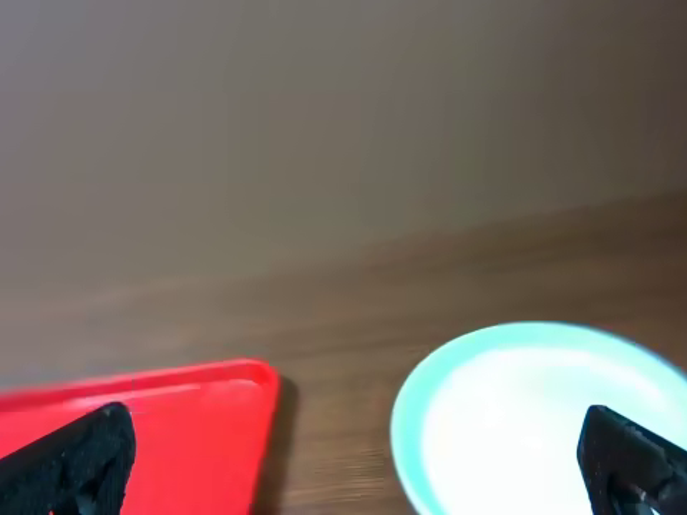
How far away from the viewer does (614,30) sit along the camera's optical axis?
1.648 feet

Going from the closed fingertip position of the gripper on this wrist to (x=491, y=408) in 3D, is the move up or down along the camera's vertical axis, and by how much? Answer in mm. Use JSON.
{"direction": "down", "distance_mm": 70}

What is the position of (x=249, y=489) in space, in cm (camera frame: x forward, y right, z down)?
(29.9, -6.0, 14.9)

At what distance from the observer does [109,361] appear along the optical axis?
49.7cm

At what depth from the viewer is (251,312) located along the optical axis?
524 mm

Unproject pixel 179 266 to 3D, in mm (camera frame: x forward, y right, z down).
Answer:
(654, -228, 13)

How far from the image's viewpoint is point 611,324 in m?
0.379

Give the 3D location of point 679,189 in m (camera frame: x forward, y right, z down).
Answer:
(0.577, 0.430, -0.087)

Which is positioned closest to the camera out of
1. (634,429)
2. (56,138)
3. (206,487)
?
(634,429)

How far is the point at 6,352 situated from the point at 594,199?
75.2cm

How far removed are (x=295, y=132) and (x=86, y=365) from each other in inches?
13.73

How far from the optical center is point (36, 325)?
2.012 feet

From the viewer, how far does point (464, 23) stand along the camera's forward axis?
50.5cm

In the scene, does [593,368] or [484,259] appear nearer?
[593,368]

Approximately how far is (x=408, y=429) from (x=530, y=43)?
443mm

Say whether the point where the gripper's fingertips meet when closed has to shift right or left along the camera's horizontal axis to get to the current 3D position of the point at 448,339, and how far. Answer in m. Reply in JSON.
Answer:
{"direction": "right", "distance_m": 0.091}

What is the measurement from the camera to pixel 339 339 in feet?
1.452

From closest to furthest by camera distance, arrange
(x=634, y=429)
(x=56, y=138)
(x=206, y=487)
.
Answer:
(x=634, y=429)
(x=206, y=487)
(x=56, y=138)

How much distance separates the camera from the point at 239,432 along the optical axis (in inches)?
14.16

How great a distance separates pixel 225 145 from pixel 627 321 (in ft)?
1.542

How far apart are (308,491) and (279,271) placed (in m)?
0.339

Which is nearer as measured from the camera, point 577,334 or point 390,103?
point 577,334

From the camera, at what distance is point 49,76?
1.788 feet

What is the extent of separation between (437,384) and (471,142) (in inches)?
13.46

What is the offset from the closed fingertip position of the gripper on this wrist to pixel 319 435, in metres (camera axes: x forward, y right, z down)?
(0.246, -0.020, 0.096)

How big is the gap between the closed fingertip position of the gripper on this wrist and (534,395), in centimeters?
27.0

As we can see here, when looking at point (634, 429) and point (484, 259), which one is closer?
point (634, 429)
